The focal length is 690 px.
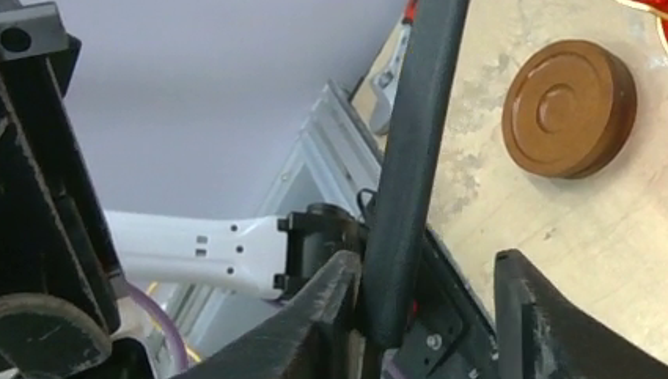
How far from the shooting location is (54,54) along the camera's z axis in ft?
0.572

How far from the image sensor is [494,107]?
0.615m

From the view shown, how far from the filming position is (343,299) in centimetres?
11.7

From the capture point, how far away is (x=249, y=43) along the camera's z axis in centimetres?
79.3

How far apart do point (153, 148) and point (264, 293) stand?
35.5 centimetres

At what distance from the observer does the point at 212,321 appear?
101.0 centimetres

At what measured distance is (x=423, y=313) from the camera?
62.0 cm

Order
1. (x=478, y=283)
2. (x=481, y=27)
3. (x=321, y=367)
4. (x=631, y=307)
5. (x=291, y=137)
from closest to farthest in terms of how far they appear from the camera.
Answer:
1. (x=321, y=367)
2. (x=631, y=307)
3. (x=478, y=283)
4. (x=481, y=27)
5. (x=291, y=137)

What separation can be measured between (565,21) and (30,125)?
0.484 m

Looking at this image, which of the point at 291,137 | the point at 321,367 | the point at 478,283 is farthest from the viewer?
the point at 291,137

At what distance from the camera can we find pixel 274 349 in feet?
0.300

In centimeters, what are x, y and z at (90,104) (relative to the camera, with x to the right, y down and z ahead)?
(-26.1, -9.3, 79.2)

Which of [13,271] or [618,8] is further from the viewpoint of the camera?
[618,8]

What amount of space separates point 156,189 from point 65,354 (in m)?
0.727

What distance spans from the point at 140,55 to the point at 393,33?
0.899ft

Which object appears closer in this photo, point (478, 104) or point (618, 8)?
point (618, 8)

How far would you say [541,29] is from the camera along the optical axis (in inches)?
22.94

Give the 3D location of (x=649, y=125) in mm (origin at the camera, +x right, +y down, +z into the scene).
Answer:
(232, -48, 475)

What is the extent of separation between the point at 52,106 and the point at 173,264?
388mm

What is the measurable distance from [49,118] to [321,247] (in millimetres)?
396

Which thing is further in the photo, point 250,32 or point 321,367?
point 250,32

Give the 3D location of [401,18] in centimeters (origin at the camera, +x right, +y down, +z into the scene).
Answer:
(7.9, -19.6, 77.9)

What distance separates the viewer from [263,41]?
31.39 inches
